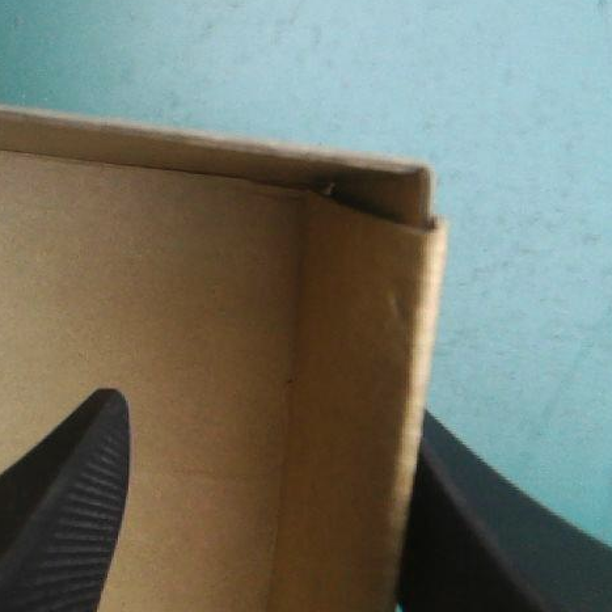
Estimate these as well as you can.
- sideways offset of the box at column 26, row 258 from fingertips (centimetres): left by 6.2
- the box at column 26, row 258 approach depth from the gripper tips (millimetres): 66
